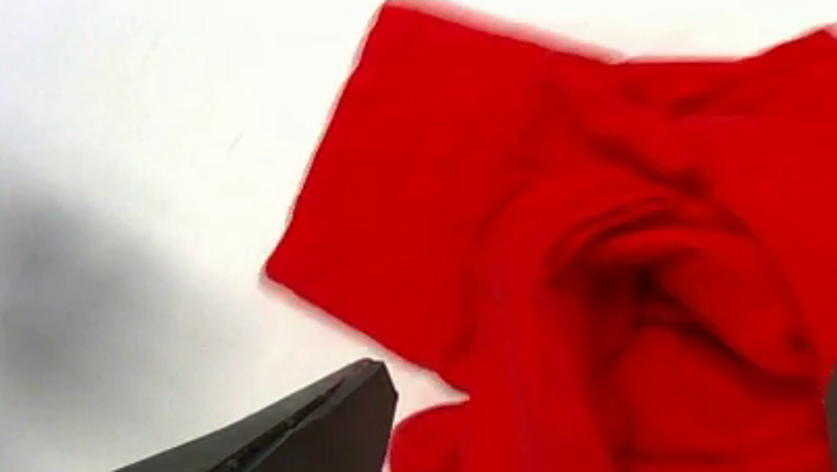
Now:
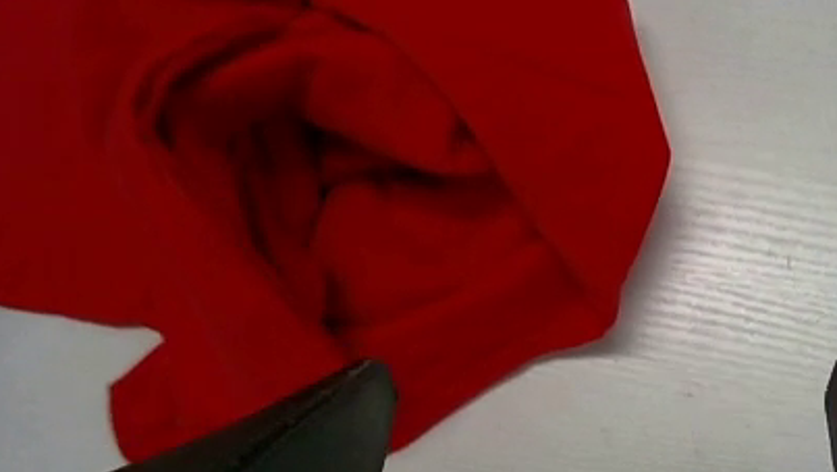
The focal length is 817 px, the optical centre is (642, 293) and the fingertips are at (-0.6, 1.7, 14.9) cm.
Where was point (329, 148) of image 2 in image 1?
[655, 297]
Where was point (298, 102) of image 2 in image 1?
[657, 267]
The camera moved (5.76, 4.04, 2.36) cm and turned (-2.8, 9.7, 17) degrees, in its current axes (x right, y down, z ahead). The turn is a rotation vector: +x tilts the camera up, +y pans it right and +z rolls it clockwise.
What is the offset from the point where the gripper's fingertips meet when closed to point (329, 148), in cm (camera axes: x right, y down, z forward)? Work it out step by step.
In image 1: (655, 297)
Lens distortion: small
Corrected for the turn = (655, 297) rotated by (2.8, -9.7, -17) degrees = (512, 274)
Parallax in x = 512 - 329 = 183 px
Pixels from centre = 512 - 642 = -130 px
Depth = (focal length * move right - pixels from centre * move ahead) / parallax = (817 * 5.76 - (-130) * 2.36) / 183 = (4705.92 - (-306.8)) / 183 = 5012.72 / 183 = 27.4 cm
Right of the camera = (x - centre x) * depth / focal length = (329 - 642) * 27.4 / 817 = -10.5 cm
Down from the camera = (y - centre y) * depth / focal length = (148 - 293) * 27.4 / 817 = -4.9 cm
Offset = (right, down, depth) - fingertips = (-10.5, -4.9, 27.4) - (-0.6, 1.7, 14.9) = (-9.9, -6.6, 12.5) cm
Between the fingers? no
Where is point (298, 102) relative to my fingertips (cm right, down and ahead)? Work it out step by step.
In image 1: (657, 267)
Lens distortion: small
Corrected for the turn = (657, 267) rotated by (2.8, -9.7, -17) degrees = (505, 244)
Parallax in x = 505 - 298 = 207 px
Pixels from centre = 505 - 642 = -137 px
Depth = (focal length * move right - pixels from centre * move ahead) / parallax = (817 * 5.76 - (-137) * 2.36) / 207 = (4705.92 - (-323.32)) / 207 = 5029.24 / 207 = 24.3 cm
Right of the camera = (x - centre x) * depth / focal length = (298 - 642) * 24.3 / 817 = -10.2 cm
Down from the camera = (y - centre y) * depth / focal length = (102 - 293) * 24.3 / 817 = -5.7 cm
Offset = (right, down, depth) - fingertips = (-10.2, -5.7, 24.3) - (-0.6, 1.7, 14.9) = (-9.6, -7.4, 9.4) cm
Between the fingers? no
